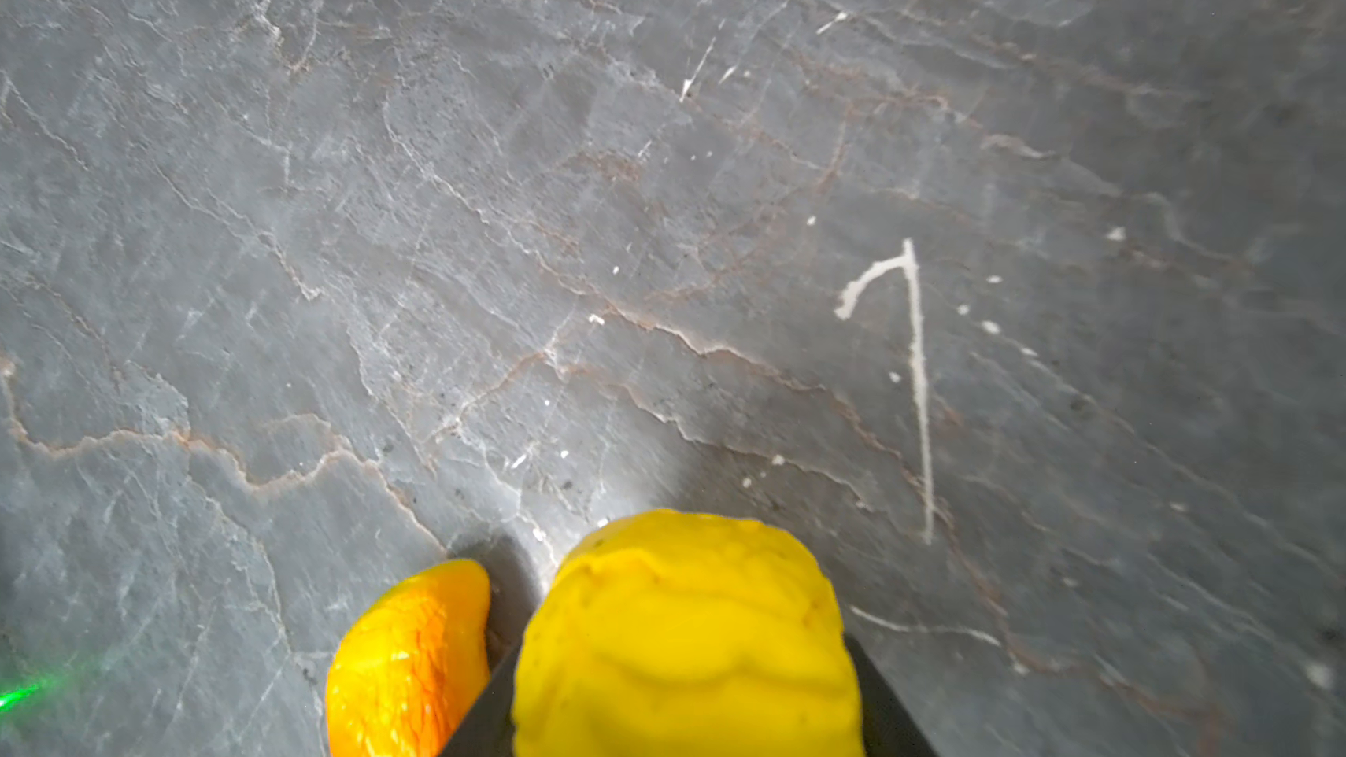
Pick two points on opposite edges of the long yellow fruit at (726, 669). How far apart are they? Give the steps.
True size ≈ 4.4 cm
Edge pixels: (517, 669), (852, 669)
Size in the image = 852 - 517 = 335 px
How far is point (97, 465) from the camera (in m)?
0.189
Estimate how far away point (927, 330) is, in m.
0.131
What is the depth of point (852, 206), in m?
0.138
